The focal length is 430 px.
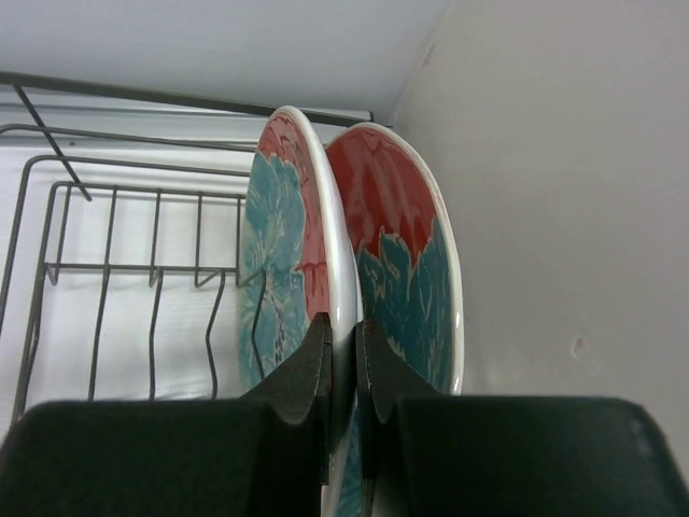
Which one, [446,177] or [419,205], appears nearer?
[419,205]

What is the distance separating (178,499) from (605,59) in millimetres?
262

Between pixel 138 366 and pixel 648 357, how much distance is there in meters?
0.311

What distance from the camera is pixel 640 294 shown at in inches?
8.04

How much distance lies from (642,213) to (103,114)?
37.9 cm

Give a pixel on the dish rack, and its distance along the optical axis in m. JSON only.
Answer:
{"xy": [108, 194], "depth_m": 0.323}

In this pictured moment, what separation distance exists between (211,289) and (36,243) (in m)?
0.125

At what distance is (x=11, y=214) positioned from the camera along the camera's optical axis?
0.301 metres

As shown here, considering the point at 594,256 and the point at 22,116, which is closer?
the point at 594,256

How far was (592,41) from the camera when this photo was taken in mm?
220

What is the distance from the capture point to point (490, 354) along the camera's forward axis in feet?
1.041

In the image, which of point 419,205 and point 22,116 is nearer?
point 419,205

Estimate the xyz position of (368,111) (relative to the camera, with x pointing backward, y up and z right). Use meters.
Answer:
(-0.441, 0.159, 0.017)

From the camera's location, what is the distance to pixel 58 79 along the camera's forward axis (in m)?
0.329

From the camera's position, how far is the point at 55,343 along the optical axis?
28.7 centimetres

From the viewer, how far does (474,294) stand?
334 mm

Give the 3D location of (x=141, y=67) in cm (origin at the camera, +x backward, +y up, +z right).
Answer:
(-34.7, 16.3, -17.5)

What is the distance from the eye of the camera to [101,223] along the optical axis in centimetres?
31.6
